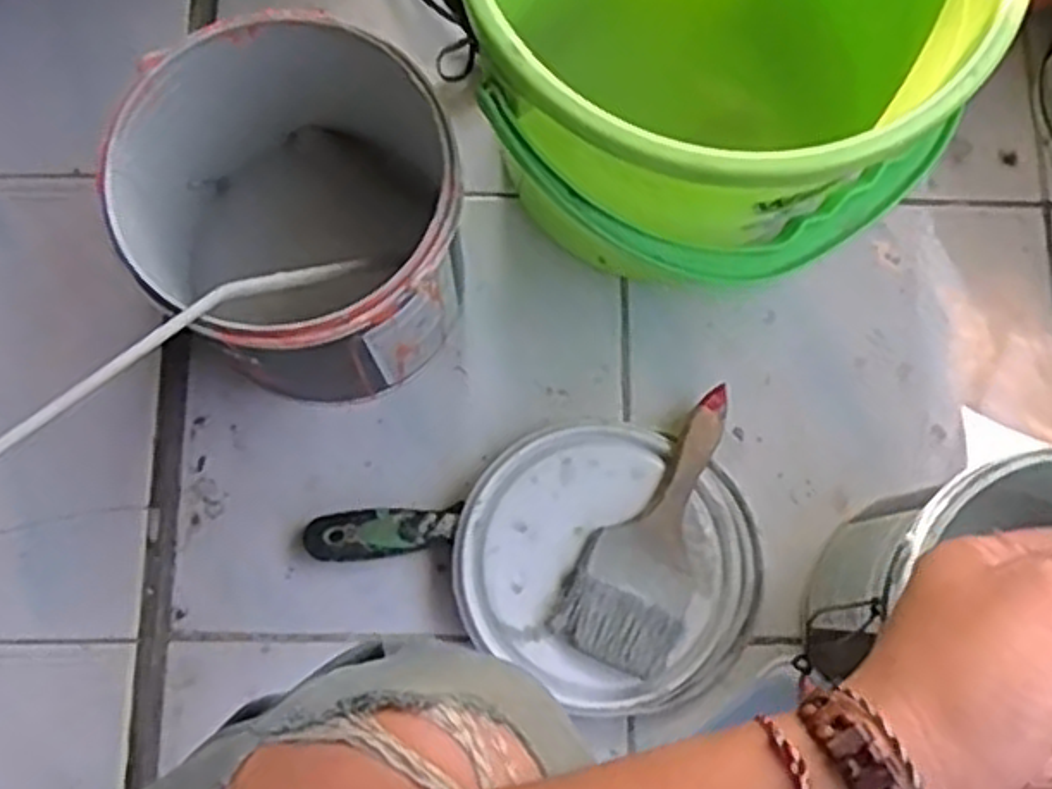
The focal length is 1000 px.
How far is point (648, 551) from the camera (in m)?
0.599
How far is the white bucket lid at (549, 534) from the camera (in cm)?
61.6
